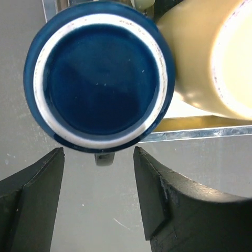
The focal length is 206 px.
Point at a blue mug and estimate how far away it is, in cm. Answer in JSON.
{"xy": [99, 78], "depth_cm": 10.7}
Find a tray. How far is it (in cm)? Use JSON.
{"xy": [199, 135], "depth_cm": 19.8}
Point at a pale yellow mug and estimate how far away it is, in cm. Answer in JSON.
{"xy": [204, 58], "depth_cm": 9.0}
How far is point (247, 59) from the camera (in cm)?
8.4
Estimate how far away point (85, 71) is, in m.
0.105
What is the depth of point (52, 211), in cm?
11.5
